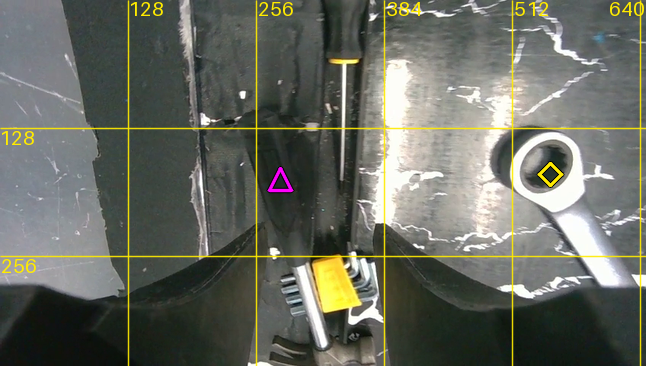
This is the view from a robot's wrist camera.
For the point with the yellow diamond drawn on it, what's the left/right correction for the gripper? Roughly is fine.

right 0.12 metres

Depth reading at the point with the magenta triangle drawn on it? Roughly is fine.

0.15 metres

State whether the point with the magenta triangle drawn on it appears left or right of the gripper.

left

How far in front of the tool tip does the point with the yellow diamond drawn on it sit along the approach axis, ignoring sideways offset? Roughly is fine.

0.03 metres

